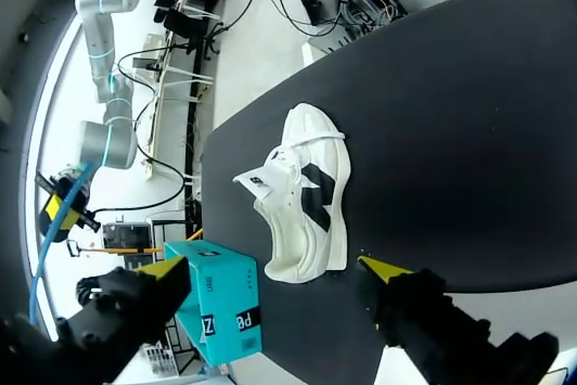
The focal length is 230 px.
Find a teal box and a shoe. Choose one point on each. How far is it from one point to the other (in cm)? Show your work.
Teal box: at (219, 312), depth ≈ 45.9 cm
Shoe: at (297, 188), depth ≈ 31.6 cm
Gap in the image plane ≈ 33.6 cm
Depth gap = 45.9 − 31.6 = 14.3 cm
Straight-line distance = √(gap in the image plane² + depth gap²) = √(33.6² + 14.3²) = 36.5 cm
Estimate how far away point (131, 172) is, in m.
2.754
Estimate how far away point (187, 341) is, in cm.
287.5
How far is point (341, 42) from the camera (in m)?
0.919
